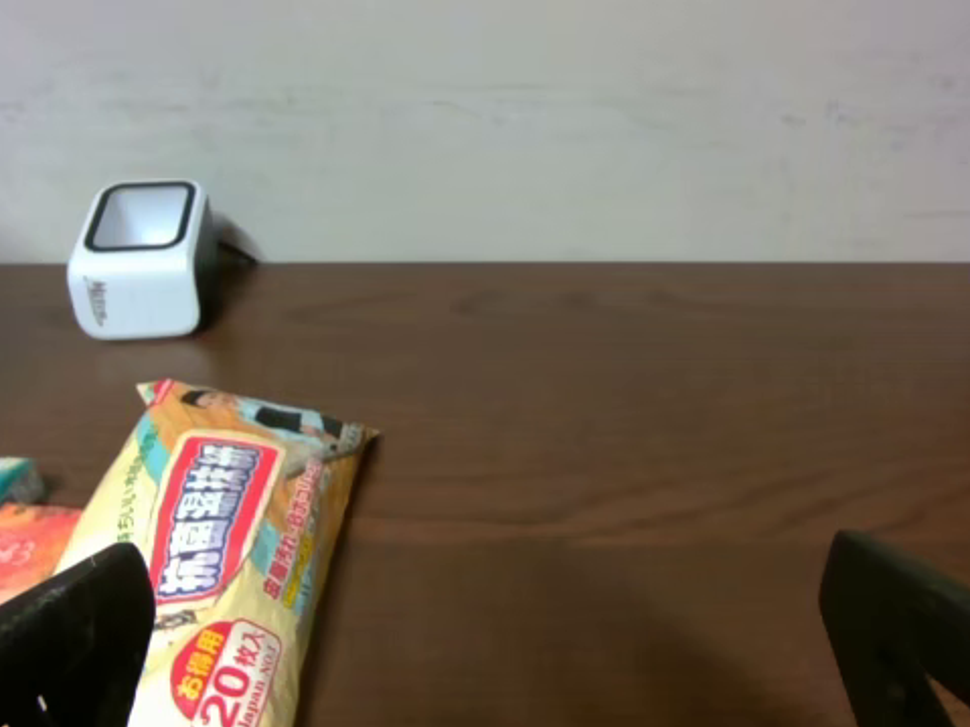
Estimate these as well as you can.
From which side should air be blown at the large yellow wipes pack @ (223, 493) to move it toward the photo's middle, right or left?

left

If a horizontal line sweeps up the photo from its bottom edge, which would it touch first, the white barcode scanner @ (142, 264) or the large yellow wipes pack @ (223, 493)?

the large yellow wipes pack

